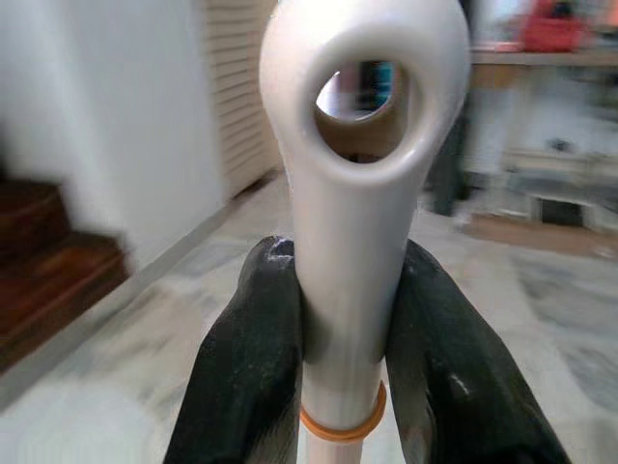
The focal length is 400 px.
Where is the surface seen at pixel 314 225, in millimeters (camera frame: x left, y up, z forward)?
(0, 1, 65)

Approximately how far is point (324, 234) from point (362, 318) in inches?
0.82

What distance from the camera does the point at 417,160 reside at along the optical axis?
0.062m

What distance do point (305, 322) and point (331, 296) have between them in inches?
0.48

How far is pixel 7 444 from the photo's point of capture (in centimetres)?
88.0

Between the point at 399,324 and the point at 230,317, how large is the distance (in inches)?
1.27

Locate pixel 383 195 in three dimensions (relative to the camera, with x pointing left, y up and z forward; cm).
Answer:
(-1.0, 0.5, 6.0)

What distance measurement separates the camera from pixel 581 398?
0.943m

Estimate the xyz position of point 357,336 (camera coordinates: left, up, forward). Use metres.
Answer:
(-0.008, -0.021, 0.079)

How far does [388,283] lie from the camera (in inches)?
2.85

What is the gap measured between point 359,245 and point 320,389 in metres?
0.046

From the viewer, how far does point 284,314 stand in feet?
0.217

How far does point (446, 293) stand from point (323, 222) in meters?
0.027

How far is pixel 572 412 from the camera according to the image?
91.9cm

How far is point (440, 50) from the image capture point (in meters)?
0.063

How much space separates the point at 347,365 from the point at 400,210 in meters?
0.040

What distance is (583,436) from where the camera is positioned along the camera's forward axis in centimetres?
87.9

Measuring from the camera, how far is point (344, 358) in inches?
3.30
